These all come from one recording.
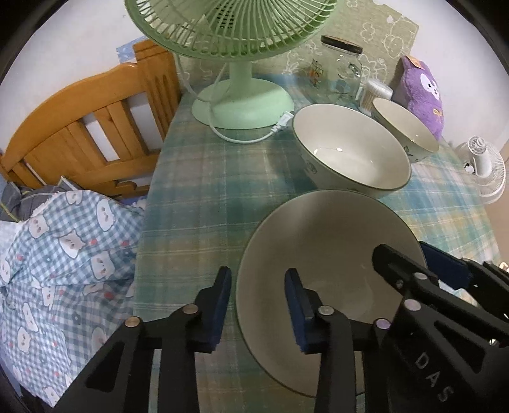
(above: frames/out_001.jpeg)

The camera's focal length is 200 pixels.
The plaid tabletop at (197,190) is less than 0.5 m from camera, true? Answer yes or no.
yes
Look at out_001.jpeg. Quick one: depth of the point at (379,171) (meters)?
Depth: 0.187 m.
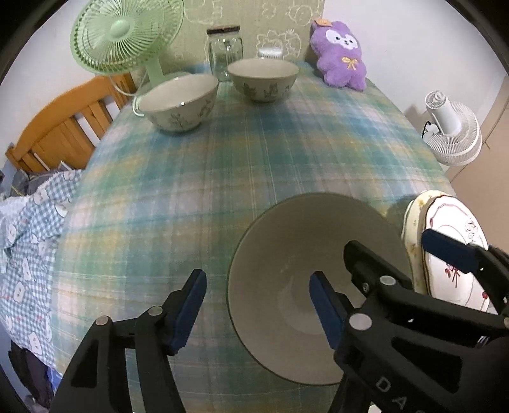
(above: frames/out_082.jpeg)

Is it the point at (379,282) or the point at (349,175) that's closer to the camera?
The point at (379,282), by the look of it.
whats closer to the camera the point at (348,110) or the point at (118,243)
The point at (118,243) is nearer the lens.
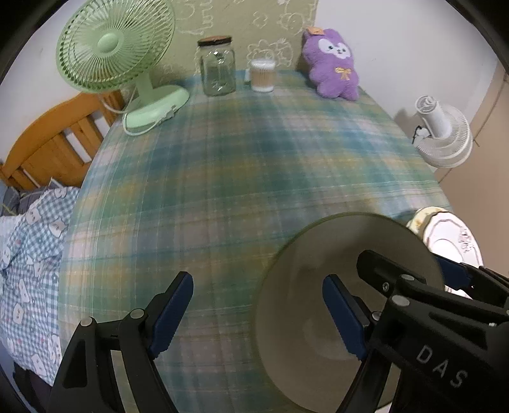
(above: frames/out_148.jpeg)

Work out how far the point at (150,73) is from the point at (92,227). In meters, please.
That's roughly 0.449 m.
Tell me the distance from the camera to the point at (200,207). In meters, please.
Estimated at 0.235 m.
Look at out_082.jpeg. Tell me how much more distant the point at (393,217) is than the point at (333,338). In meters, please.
Around 0.142 m deeper.
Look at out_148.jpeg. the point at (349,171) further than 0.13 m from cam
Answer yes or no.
yes
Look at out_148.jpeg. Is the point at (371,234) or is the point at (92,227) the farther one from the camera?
The point at (92,227), by depth.
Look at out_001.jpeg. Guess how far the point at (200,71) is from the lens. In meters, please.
Around 0.317 m.
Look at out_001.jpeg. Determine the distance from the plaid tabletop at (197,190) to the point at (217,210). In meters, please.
It comes to 0.035 m.
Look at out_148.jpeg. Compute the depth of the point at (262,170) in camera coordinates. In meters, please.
It's roughly 0.262 m from the lens.
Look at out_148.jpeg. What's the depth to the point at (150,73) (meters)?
Roughly 0.367 m.
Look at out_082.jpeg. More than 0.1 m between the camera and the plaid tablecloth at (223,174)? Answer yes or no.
yes
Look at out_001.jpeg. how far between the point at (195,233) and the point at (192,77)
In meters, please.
Roughly 0.371 m.
